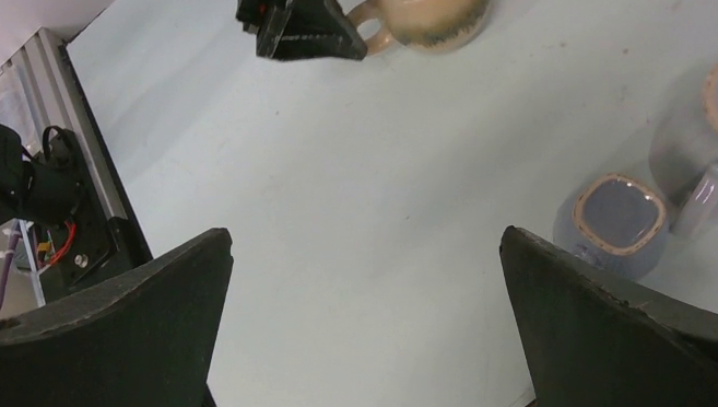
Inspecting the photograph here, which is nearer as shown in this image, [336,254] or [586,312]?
[586,312]

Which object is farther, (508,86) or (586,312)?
(508,86)

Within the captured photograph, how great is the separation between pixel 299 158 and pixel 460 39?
0.182 meters

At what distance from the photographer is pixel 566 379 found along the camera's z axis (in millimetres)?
103

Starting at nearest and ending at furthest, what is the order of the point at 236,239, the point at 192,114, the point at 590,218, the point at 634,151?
the point at 590,218, the point at 634,151, the point at 236,239, the point at 192,114

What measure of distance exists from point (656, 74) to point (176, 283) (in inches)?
14.86

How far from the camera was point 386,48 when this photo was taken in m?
0.445

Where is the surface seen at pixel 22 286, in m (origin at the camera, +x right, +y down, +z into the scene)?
(-0.393, 0.096, 0.555)

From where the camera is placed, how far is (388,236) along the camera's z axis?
398 millimetres

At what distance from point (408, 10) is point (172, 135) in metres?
0.312

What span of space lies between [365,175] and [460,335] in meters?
0.156

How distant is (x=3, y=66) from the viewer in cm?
69.3

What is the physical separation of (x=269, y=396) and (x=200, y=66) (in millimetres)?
363

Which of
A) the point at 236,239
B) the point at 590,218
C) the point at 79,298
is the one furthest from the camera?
the point at 236,239

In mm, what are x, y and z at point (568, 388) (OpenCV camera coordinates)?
(45, 40, 102)

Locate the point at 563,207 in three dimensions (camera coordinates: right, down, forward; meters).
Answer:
(0.153, 0.003, 0.350)

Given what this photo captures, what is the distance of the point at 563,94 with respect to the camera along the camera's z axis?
371mm

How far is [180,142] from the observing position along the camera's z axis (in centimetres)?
51.8

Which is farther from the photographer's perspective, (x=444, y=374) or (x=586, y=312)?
(x=444, y=374)

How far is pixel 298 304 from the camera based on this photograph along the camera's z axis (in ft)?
1.360

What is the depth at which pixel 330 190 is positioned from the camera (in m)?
0.431

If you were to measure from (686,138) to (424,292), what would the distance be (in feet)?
0.681

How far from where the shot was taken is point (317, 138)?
0.451 meters
